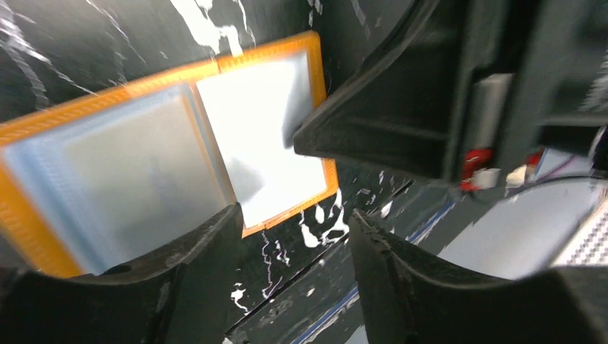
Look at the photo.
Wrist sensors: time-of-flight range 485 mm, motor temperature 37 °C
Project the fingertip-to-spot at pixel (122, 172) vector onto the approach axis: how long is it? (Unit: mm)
roughly 13 millimetres
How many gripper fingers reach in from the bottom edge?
Two
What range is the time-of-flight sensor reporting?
The time-of-flight sensor reports a range of 485 mm.
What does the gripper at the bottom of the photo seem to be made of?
Dark plastic
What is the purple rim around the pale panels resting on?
The rim is orange, not purple; it's on a dark, white-streaked surface
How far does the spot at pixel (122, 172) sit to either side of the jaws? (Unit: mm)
left: 81 millimetres
